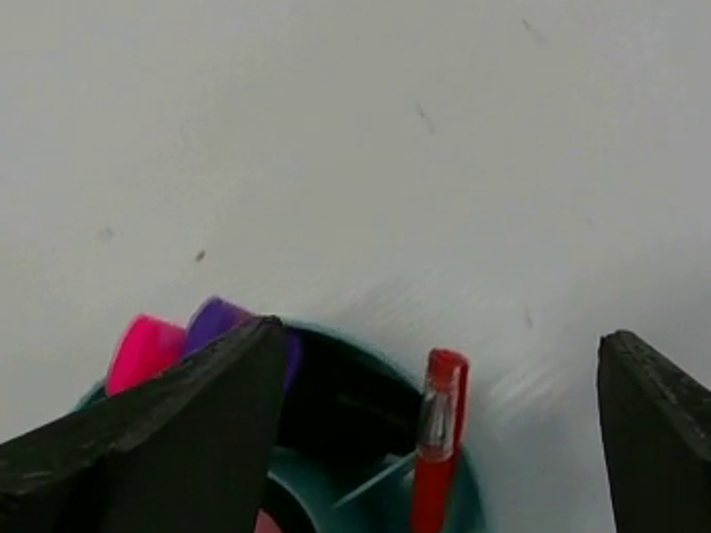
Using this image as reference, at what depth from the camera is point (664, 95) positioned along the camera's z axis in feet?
1.135

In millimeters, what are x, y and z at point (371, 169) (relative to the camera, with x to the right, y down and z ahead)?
(8, -43, 366)

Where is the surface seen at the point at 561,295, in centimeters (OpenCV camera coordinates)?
(8.7, 1.2, 33.7)

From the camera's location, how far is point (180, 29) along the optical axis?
0.400 meters

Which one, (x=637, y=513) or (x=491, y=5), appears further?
(x=491, y=5)

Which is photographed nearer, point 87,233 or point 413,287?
point 413,287

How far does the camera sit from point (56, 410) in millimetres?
370

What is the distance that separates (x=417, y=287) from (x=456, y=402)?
0.126 metres

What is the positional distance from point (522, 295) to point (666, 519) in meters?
0.250

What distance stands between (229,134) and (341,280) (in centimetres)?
8.8

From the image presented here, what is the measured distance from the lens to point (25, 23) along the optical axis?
417 mm

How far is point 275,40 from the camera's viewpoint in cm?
38.9

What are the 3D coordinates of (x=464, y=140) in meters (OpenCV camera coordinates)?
(0.049, -0.056, 0.360)

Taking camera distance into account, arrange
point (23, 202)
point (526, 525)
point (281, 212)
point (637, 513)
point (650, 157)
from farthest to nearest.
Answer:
point (23, 202), point (281, 212), point (650, 157), point (526, 525), point (637, 513)

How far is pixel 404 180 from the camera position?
362 millimetres

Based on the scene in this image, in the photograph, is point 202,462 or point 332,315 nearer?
point 202,462

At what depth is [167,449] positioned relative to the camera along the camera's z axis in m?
0.100

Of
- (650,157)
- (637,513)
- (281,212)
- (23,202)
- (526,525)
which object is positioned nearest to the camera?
(637,513)

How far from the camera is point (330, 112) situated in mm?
375

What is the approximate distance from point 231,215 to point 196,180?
2.4 centimetres

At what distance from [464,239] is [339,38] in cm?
11.5

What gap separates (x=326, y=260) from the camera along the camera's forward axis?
1.183ft

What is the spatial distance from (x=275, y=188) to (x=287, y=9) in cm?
8.9
